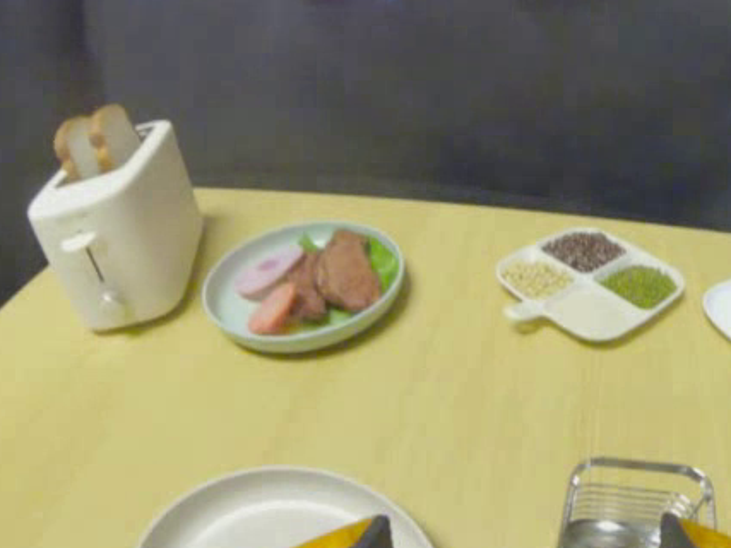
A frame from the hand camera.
Q: How far does the food plate located at (305, 283) lie from the point of view of this shot?
A: About 55.3 cm.
Q: How far does the divided dish located at (589, 286) lie from the point of view of this shot?
A: About 50.5 cm.
Q: How far does the toaster located at (113, 225) lie from the point of view of this shot?
A: About 51.2 cm.
Q: How far does the white plate located at (245, 543) lie from the point of view of this shot?
A: About 33.7 cm.
Q: How far does the worktop located at (468, 389) lie from the point of view of this shot?
A: About 43.9 cm.
Q: How far does the spot at pixel (716, 386) lie from the point of view of this shot?
A: About 38.4 cm.
Q: Tell me whether the spot at pixel (350, 89) is closer to the camera than the spot at pixel (445, 324).
A: Nope.
Q: The food plate located at (305, 283) to the white plate located at (245, 543), how far?
A: About 29.1 cm.
